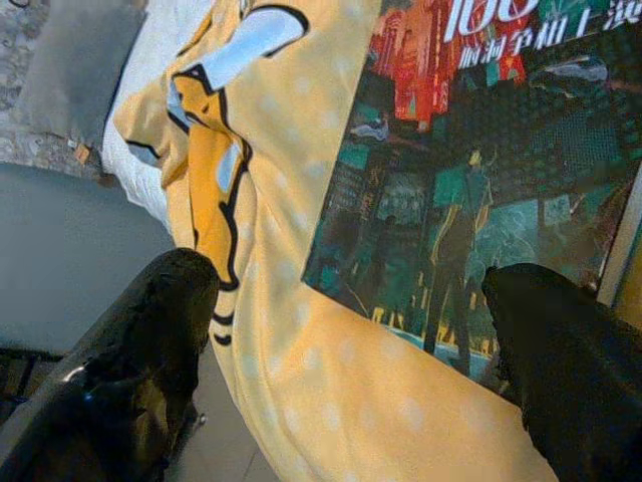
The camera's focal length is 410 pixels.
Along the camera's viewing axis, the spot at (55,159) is 108 cm out.
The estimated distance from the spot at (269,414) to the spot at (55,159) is 114 cm.
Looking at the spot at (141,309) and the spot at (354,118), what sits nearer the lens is the spot at (141,309).
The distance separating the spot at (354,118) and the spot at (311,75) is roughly 4 cm.
